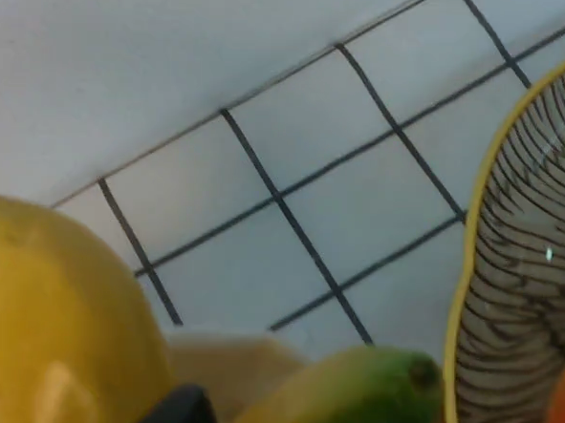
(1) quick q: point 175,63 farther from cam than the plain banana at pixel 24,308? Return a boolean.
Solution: true
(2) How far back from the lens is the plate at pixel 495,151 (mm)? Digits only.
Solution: 253
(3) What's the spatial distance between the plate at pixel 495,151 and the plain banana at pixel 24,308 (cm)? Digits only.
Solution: 15.7
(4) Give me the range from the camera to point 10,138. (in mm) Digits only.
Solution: 269
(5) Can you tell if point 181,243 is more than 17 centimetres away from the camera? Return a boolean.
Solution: true
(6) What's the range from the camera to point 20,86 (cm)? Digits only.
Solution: 25.4
